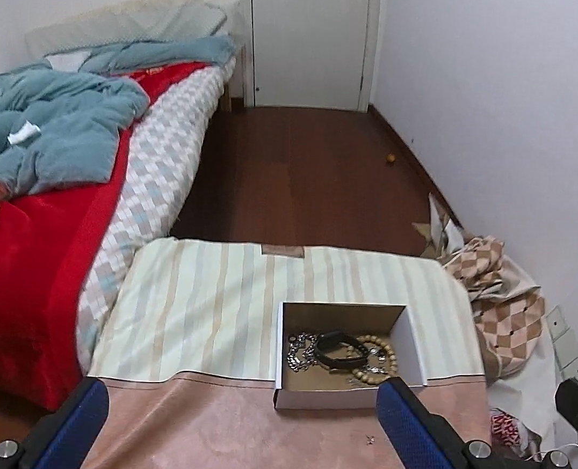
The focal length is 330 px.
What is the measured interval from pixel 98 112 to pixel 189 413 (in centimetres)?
75.6

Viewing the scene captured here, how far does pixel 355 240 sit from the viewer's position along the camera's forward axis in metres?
1.311

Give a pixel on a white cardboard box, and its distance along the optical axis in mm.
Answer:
[340, 398], 345 mm

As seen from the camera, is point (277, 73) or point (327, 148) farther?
point (277, 73)

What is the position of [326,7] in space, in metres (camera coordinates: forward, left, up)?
(1.856, -0.314, 1.566)

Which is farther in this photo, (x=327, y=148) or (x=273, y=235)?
(x=327, y=148)

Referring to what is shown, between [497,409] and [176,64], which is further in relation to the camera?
[176,64]

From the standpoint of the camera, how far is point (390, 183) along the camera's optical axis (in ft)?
5.455

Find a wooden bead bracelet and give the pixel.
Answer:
(375, 362)

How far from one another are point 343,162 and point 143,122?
114.5 cm

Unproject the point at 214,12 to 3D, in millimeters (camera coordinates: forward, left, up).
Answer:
(1707, 401, 1438)

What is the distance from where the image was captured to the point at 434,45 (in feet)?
4.441

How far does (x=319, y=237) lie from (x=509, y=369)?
84.9 centimetres

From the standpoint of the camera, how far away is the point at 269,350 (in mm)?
430

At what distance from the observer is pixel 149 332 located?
1.388 ft

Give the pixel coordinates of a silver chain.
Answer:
[300, 351]

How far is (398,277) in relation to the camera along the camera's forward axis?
551mm

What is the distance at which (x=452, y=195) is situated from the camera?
140.3cm

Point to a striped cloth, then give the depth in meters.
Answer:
[195,311], 0.459 meters

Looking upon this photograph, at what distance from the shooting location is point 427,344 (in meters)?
0.457

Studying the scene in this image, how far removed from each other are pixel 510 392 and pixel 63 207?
1163 millimetres

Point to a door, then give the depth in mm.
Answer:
(308, 11), 1874 mm

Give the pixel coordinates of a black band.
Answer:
(338,349)
